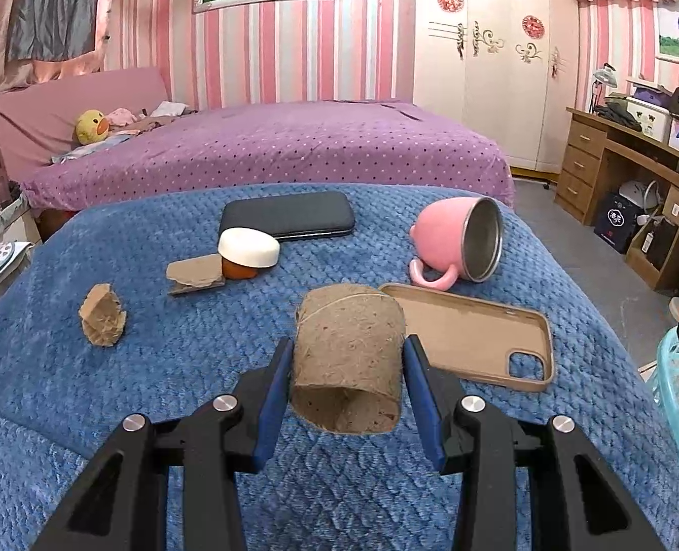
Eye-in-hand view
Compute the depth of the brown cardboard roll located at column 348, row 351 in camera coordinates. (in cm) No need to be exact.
11 centimetres.
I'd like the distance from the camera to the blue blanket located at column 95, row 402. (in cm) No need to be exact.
16 centimetres.
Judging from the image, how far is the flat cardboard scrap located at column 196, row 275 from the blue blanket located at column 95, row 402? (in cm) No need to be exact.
14 centimetres.
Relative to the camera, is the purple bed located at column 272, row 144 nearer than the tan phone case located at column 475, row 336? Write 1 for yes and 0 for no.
0
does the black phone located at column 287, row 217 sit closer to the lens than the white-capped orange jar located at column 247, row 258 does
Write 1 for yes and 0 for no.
0
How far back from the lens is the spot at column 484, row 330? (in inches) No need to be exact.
9 inches.
